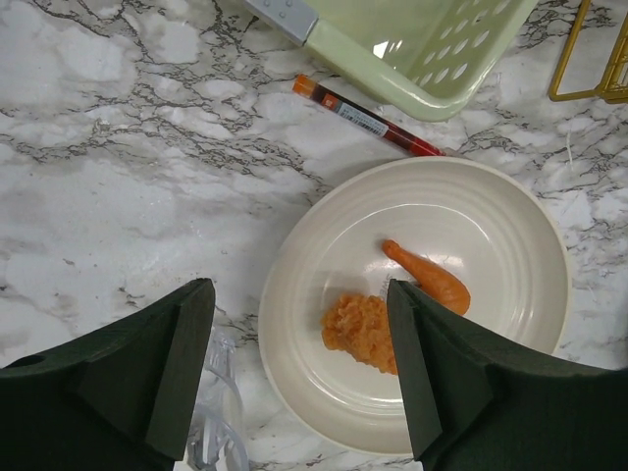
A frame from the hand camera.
<question>Quick sanity check: is the red pen closer than 80 mm to the end effector tips? Answer yes or no.</question>
<answer>no</answer>
<question>From the tips of the fingers, how far is it to the cream plate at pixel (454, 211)?</question>
<answer>Around 143 mm to the cream plate.</answer>
